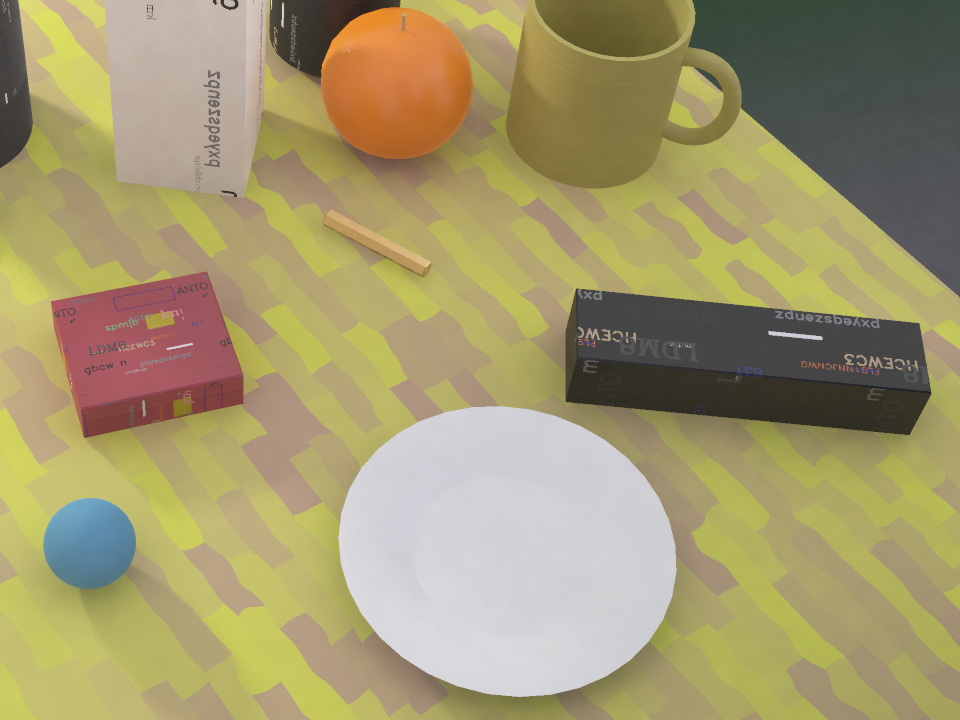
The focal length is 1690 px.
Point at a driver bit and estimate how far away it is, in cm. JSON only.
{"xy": [377, 243], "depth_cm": 89.0}
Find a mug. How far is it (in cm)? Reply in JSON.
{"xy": [604, 97], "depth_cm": 89.2}
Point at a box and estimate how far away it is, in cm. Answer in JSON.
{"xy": [147, 353], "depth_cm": 80.8}
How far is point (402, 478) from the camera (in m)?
0.796
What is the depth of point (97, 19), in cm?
98.4
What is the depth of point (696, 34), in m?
2.393
